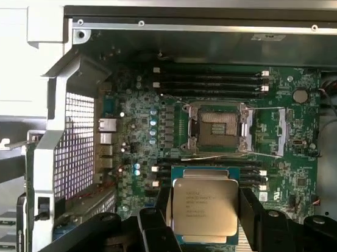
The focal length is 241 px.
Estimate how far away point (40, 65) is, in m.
0.201
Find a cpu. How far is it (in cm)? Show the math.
Position in the image: (205, 207)
Opposite edges: (202, 243), (204, 167)
Apparent span = sqrt((204 - 202)^2 + (243 - 167)^2) = 76 px
Actual span: about 4.2 cm
Depth = focal length * actual span / apparent span = 241 * 4.2 / 76 = 13.3 cm
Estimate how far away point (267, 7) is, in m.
0.186
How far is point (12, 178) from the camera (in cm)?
33.8
